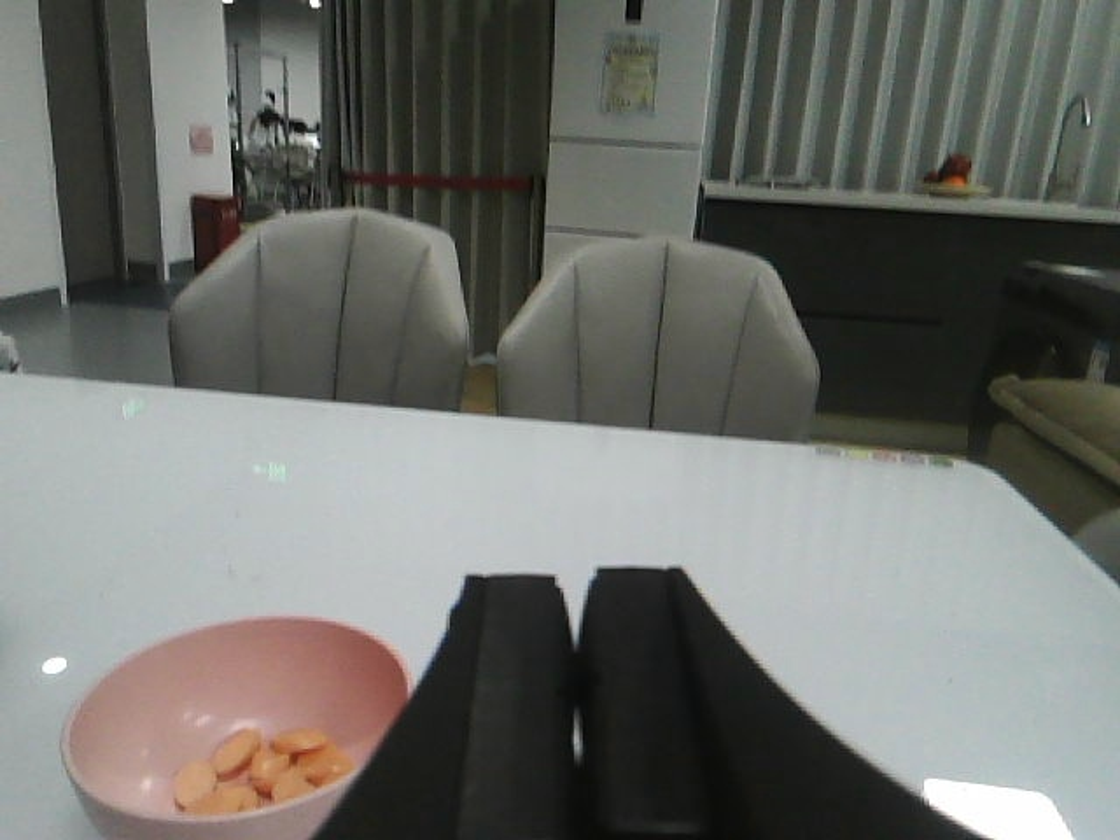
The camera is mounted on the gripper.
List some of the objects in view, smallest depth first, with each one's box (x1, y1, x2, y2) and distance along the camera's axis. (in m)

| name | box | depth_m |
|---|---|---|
| orange candy piece | [271, 766, 317, 803] | 0.379 |
| orange candy piece | [173, 761, 217, 808] | 0.384 |
| orange candy piece | [248, 747, 290, 794] | 0.390 |
| orange candy piece | [296, 742, 355, 786] | 0.391 |
| pink bowl | [61, 618, 408, 840] | 0.395 |
| orange candy piece | [210, 728, 262, 779] | 0.400 |
| orange candy piece | [271, 728, 329, 754] | 0.402 |
| beige cushion | [984, 420, 1120, 534] | 1.379 |
| gray upholstered chair | [497, 238, 819, 441] | 1.385 |
| beige cushion | [989, 374, 1120, 486] | 1.421 |
| gray upholstered chair | [170, 208, 469, 410] | 1.468 |

